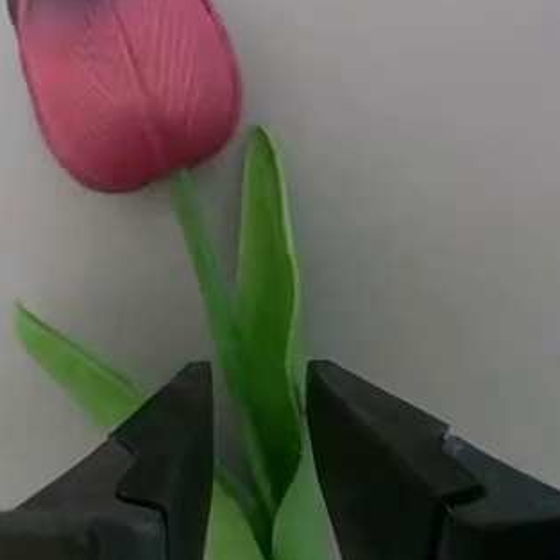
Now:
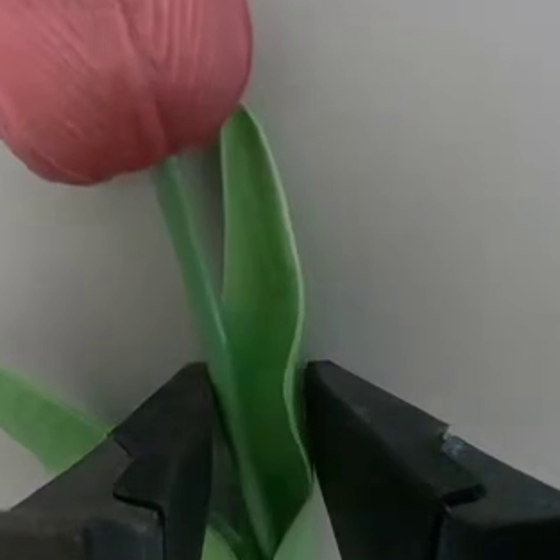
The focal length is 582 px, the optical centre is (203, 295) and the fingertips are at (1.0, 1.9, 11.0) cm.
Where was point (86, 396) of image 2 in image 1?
[128, 362]
